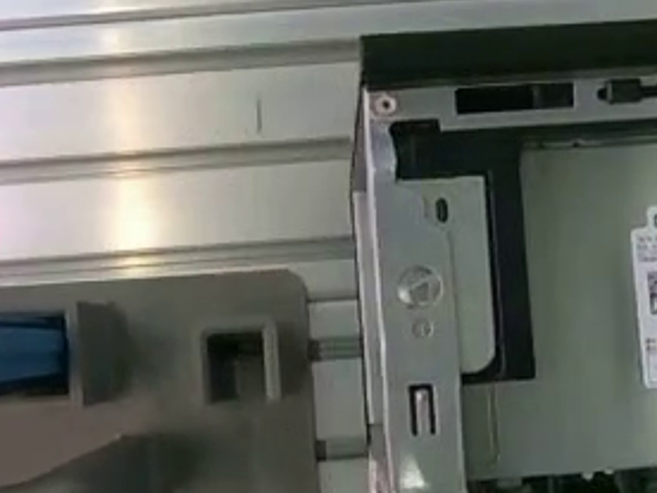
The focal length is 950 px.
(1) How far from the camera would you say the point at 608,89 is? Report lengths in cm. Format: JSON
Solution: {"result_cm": 21.3}
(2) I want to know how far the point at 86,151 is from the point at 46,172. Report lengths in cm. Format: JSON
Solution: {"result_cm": 1.8}
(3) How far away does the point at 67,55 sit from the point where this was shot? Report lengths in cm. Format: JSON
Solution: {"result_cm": 39.0}
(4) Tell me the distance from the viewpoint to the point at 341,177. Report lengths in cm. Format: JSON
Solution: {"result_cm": 38.4}
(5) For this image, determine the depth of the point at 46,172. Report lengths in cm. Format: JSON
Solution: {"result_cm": 38.6}
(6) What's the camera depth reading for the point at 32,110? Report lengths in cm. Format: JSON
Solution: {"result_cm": 38.8}
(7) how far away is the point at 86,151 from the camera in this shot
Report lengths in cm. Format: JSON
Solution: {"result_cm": 38.7}
